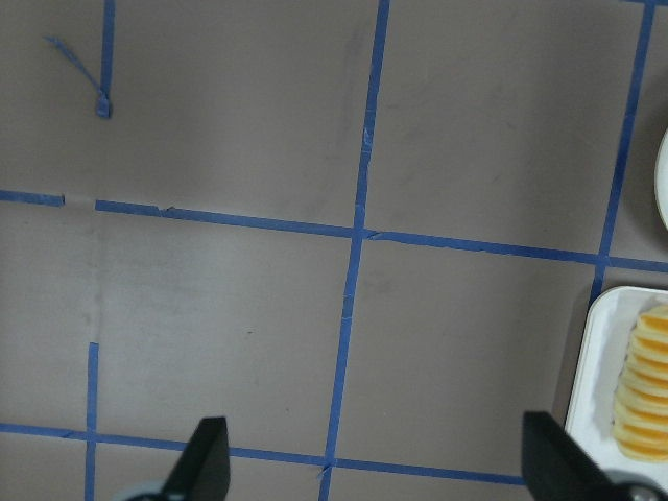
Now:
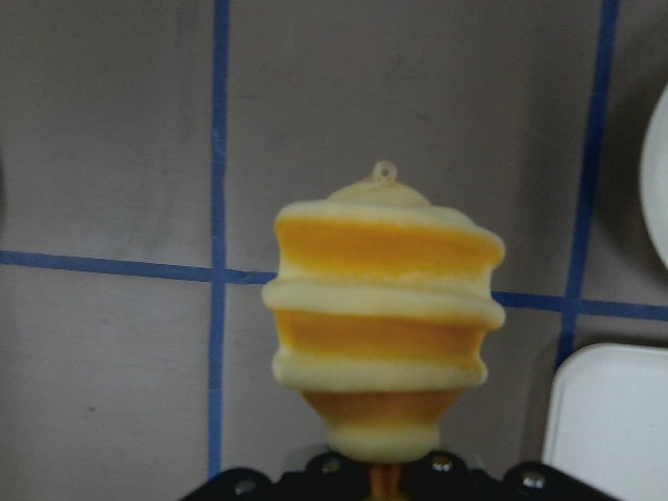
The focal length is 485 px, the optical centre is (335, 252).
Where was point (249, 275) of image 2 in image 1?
[380, 233]
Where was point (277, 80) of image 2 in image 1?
[412, 97]
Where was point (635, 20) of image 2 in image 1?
[654, 70]
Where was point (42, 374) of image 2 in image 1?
[214, 304]
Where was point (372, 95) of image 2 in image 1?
[477, 110]
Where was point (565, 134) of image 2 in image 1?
[605, 143]
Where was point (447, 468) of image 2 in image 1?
on the gripper
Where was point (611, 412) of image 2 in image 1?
[626, 335]
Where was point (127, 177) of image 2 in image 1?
[297, 160]
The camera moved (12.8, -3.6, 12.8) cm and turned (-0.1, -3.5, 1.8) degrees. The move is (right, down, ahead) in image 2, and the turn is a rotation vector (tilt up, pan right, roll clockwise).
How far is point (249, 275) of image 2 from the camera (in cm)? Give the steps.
Match in image 1: (380, 233)
Lens distortion: small
Corrected for the turn = (380, 233) rotated by (0.1, 3.5, -1.8) degrees = (409, 230)
Disparity in x = 409 - 249 = 160 px
Pixels from centre = 409 - 335 = 74 px
Depth = (focal length * move right - pixels from centre * move ahead) / disparity = (485 * 12.8 - 74 * 12.8) / 160 = (6208 - 947.2) / 160 = 5260.8 / 160 = 32.9 cm
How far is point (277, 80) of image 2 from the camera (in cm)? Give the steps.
Match in image 1: (412, 97)
Lens distortion: small
Corrected for the turn = (412, 97) rotated by (0.1, 3.5, -1.8) degrees = (438, 91)
Disparity in x = 438 - 277 = 161 px
Pixels from centre = 438 - 335 = 103 px
Depth = (focal length * move right - pixels from centre * move ahead) / disparity = (485 * 12.8 - 103 * 12.8) / 161 = (6208 - 1318.4) / 161 = 4889.6 / 161 = 30.4 cm
